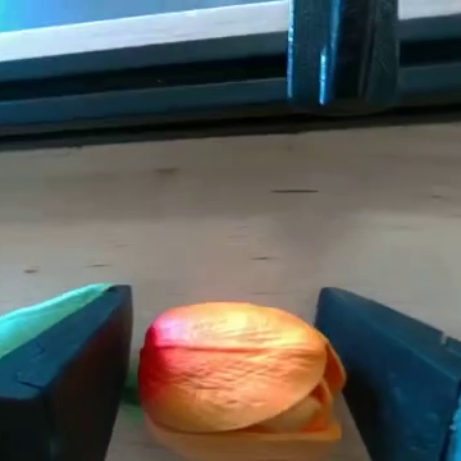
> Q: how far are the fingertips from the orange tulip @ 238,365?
0.03 m
